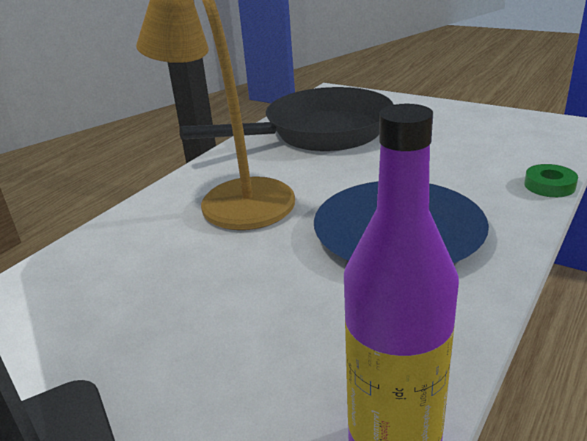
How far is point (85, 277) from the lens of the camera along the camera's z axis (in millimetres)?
723

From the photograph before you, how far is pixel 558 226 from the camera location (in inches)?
29.39

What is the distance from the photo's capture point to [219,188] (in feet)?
2.847

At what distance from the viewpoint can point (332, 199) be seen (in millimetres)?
816

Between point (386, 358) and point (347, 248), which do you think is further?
point (347, 248)

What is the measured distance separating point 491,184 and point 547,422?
83.6cm

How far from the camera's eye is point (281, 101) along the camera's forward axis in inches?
44.10

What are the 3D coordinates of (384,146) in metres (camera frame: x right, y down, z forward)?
(0.052, -0.042, 0.322)

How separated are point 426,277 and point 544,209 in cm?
51.7

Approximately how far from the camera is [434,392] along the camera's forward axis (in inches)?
15.45

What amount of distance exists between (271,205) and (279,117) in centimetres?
34.1

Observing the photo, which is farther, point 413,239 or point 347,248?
point 347,248

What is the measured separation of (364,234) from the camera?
0.365m

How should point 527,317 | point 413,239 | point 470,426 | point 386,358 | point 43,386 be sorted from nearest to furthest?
point 413,239, point 386,358, point 470,426, point 43,386, point 527,317

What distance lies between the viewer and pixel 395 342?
361 mm

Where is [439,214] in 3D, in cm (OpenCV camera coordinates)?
(20.4, -0.9, 78.5)

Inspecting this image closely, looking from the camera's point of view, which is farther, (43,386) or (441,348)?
(43,386)

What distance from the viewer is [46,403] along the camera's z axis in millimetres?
535

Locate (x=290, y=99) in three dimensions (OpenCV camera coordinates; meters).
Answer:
(-0.007, -0.243, 1.135)

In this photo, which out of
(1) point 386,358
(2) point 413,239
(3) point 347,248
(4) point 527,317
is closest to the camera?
(2) point 413,239

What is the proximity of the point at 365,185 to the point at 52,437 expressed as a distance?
1.742 feet

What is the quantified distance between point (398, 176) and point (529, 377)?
139.6 cm

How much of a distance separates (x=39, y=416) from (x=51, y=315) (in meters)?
0.163
